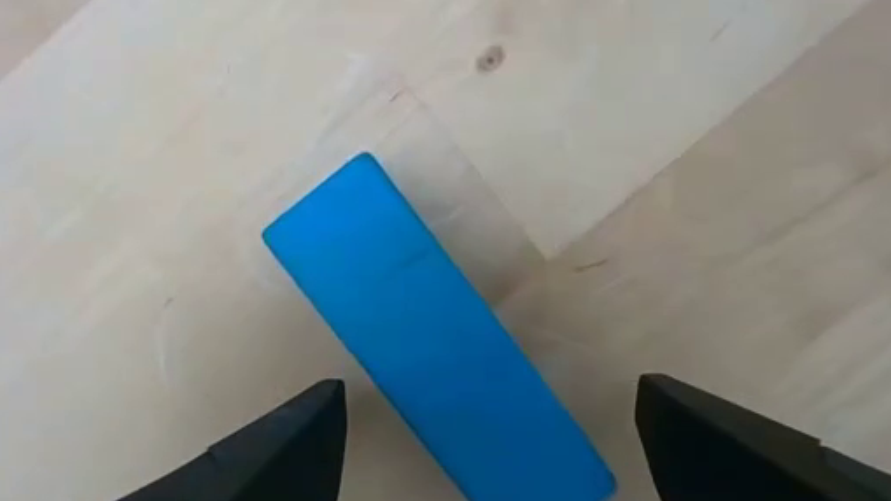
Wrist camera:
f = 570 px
Q1. How far away does the blue block at (438,430) sit from the point where this was shot?
A1. around 3.8 in

Q2. To get my fingers lined up with the blue block at (438,430), which way and how far do I move sideways?
A2. left by 0.4 in

